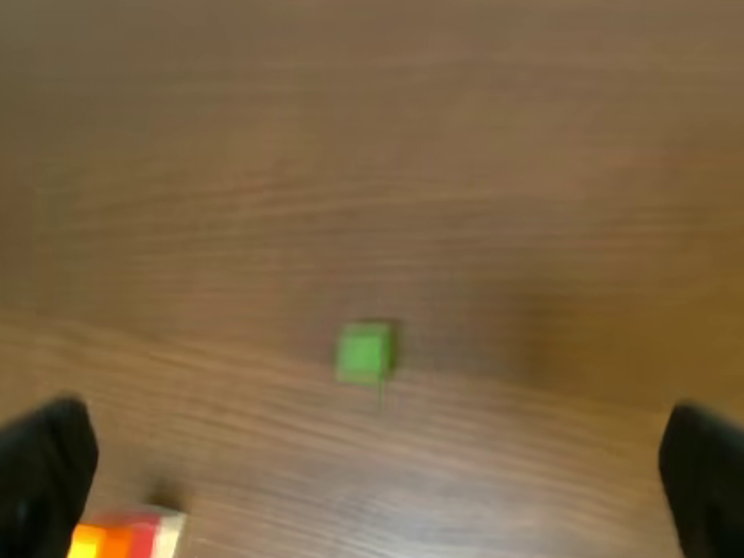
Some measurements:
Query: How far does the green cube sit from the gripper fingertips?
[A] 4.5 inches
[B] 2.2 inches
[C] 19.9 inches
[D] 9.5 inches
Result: D
